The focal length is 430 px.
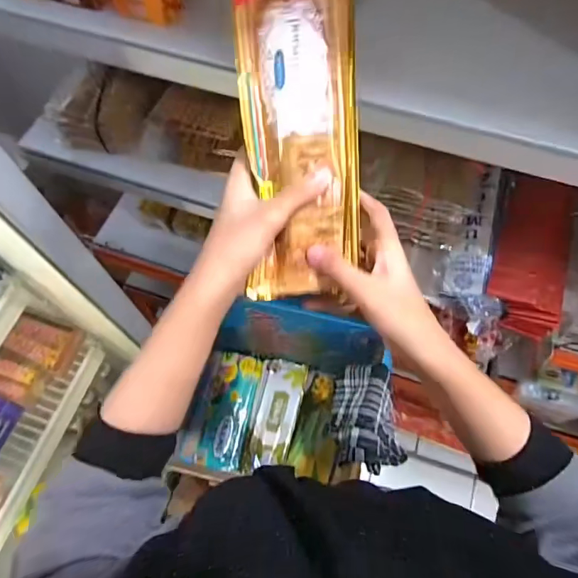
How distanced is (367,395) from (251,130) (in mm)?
465

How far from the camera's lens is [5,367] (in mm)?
801

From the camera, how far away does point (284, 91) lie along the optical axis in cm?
32.5

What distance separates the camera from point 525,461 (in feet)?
1.188

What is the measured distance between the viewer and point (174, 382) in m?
0.327

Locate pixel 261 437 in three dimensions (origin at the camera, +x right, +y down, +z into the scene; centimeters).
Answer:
(-5.9, 32.1, 93.9)

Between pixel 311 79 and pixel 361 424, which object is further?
pixel 361 424

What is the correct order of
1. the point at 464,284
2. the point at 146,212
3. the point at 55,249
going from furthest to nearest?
the point at 146,212
the point at 464,284
the point at 55,249

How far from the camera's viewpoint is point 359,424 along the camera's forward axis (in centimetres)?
64.2

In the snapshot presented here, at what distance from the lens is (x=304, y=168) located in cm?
32.4

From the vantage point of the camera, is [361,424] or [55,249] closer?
[55,249]

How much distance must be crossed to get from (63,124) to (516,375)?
903 mm

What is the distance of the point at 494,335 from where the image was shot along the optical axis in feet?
2.705

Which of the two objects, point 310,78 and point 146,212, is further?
point 146,212

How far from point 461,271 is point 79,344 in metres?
0.726

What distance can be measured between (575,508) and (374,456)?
13.09 inches

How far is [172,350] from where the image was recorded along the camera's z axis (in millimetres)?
316

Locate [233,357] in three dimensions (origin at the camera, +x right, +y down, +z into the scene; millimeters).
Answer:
(-128, 160, 1012)

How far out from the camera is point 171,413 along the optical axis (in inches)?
13.22

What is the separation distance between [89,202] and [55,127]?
1.083m

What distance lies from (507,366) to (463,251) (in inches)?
15.99

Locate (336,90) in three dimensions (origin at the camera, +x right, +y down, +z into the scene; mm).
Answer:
(35, -147, 321)

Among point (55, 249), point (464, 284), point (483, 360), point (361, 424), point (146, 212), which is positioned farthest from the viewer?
point (146, 212)
